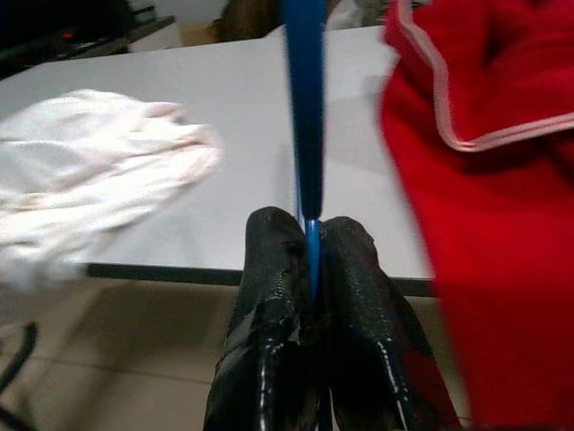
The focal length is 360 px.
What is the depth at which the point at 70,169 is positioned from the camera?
0.294 m

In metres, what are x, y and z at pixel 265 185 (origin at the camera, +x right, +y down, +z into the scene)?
(-0.019, -0.022, 0.299)

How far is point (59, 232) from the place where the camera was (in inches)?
9.90

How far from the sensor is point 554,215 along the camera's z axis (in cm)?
21.3

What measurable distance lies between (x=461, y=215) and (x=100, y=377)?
925 mm

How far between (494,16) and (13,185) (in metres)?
0.398

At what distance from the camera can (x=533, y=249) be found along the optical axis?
0.199m

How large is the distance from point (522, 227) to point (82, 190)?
12.03 inches

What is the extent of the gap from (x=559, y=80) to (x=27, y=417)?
108.4 cm

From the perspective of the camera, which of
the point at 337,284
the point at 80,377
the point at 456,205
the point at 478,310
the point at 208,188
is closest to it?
the point at 337,284

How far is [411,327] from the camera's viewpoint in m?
0.061

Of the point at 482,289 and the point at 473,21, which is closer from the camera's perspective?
the point at 482,289

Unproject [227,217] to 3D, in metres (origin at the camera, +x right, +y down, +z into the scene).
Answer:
(-0.045, 0.004, 0.267)

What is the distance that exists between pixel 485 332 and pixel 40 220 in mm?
289

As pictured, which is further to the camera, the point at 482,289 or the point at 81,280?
the point at 81,280

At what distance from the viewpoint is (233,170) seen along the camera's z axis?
0.322m

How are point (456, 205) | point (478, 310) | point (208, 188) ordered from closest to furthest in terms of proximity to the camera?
point (478, 310) < point (456, 205) < point (208, 188)

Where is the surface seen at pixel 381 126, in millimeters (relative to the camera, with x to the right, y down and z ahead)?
(87, -79, 336)

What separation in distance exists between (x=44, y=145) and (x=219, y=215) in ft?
0.556

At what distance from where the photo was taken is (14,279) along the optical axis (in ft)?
0.835

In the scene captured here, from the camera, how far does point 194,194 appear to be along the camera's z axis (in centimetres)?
29.3

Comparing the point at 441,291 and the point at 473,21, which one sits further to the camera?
the point at 473,21

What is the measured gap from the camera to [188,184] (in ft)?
1.003
